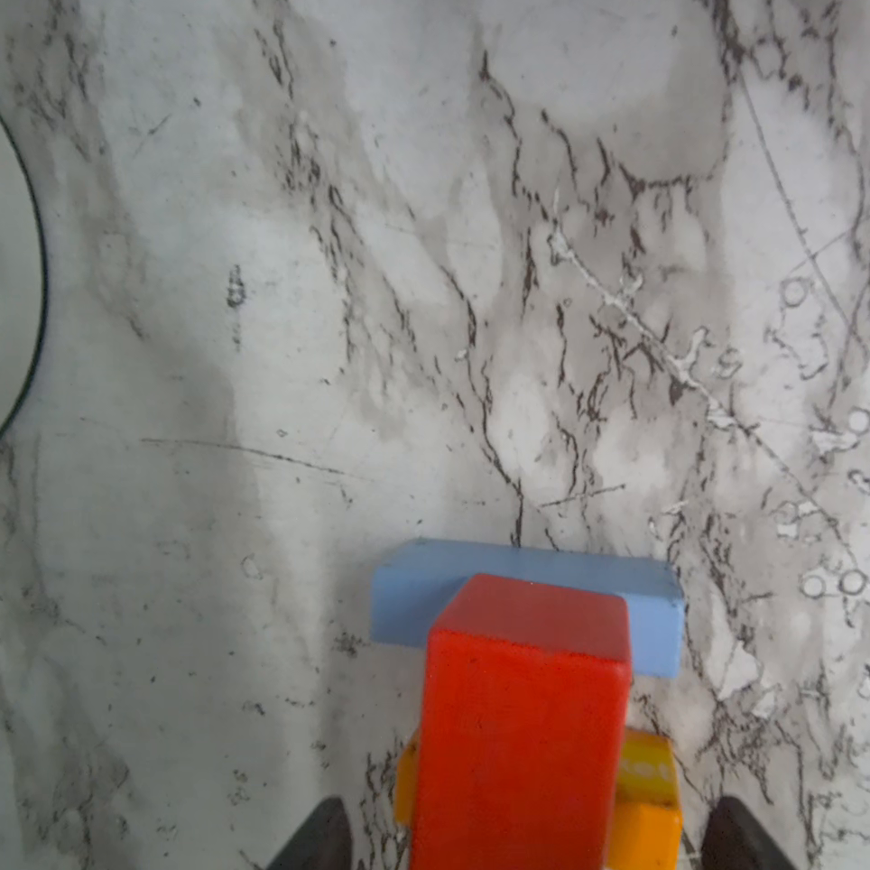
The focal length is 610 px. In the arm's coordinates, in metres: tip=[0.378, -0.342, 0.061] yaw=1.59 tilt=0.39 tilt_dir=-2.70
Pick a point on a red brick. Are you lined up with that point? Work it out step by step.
Red brick: at (521, 778)
Where the gripper would land: (517, 840)
Error right in the picture ≈ 0.001 m
Error up in the picture ≈ 0.013 m
Picture right, in the arm's axes = (cos(yaw), sin(yaw)) = (cos(1.59), sin(1.59)) = (-0.019, 1.000)
Picture up, in the arm's axes = (-sin(yaw), cos(yaw)) = (-1.000, -0.019)
Move = error right * picture right + error up * picture up = 0.001 * (-0.019, 1.000) + 0.013 * (-1.000, -0.019) = (-0.013, 0.001) m
New position = tip + move = (0.378, -0.342) + (-0.013, 0.001) = (0.365, -0.341) m
Length of the move = sqrt((-0.013)^2 + 0.001^2) = 0.013 m
Lined up (within 0.02 m)? 0.013 < 0.02, so yes
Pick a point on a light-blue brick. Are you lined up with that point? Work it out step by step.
Light-blue brick: at (409, 600)
Where the gripper would land: (517, 840)
Error right in the picture ≈ -0.025 m
Error up in the picture ≈ 0.027 m
Picture right, in the arm's axes = (cos(yaw), sin(yaw)) = (cos(1.59), sin(1.59)) = (-0.019, 1.000)
Picture up, in the arm's axes = (-sin(yaw), cos(yaw)) = (-1.000, -0.019)
Move = error right * picture right + error up * picture up = -0.025 * (-0.019, 1.000) + 0.027 * (-1.000, -0.019) = (-0.027, -0.026) m
New position = tip + move = (0.378, -0.342) + (-0.027, -0.026) = (0.351, -0.368) m
Length of the move = sqrt((-0.027)^2 + (-0.026)^2) = 0.037 m
Lined up (within 0.02 m)? 0.037 >= 0.02, so no
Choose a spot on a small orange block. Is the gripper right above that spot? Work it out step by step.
Small orange block: at (646, 814)
Where the gripper would land: (517, 840)
Error right in the picture ≈ 0.021 m
Error up in the picture ≈ -0.011 m, ignoring height (the point only appears above the landing spot because of the viewpoint)
Picture right, in the arm's axes = (cos(yaw), sin(yaw)) = (cos(1.59), sin(1.59)) = (-0.019, 1.000)
Picture up, in the arm's axes = (-sin(yaw), cos(yaw)) = (-1.000, -0.019)
Move = error right * picture right + error up * picture up = 0.021 * (-0.019, 1.000) + (-0.011) * (-1.000, -0.019) = (0.011, 0.021) m
New position = tip + move = (0.378, -0.342) + (0.011, 0.021) = (0.389, -0.321) m
Length of the move = sqrt(0.011^2 + 0.021^2) = 0.024 m
Lined up (within 0.02 m)? 0.024 >= 0.02, so no
